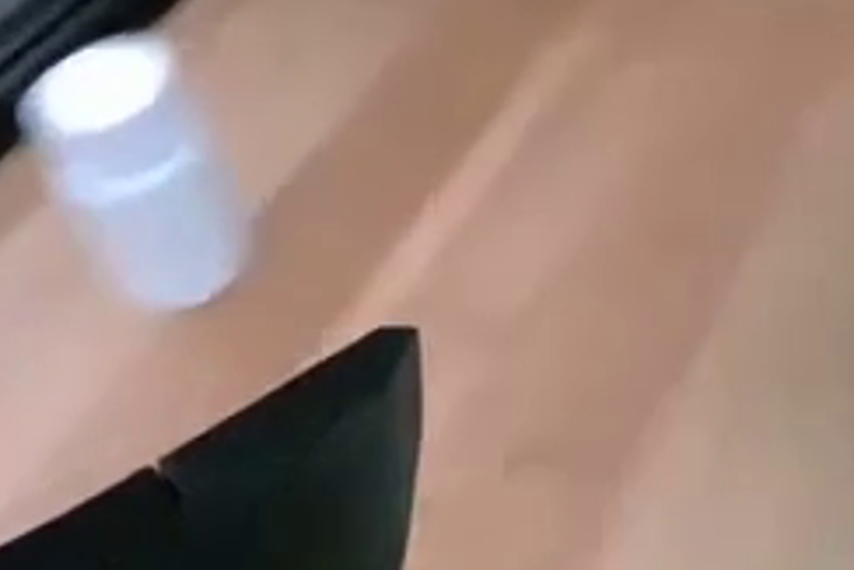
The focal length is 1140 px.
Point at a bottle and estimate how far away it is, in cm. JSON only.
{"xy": [113, 124], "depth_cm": 28.0}
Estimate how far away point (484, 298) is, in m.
0.314
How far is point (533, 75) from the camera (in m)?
0.385
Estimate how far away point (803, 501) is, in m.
0.262
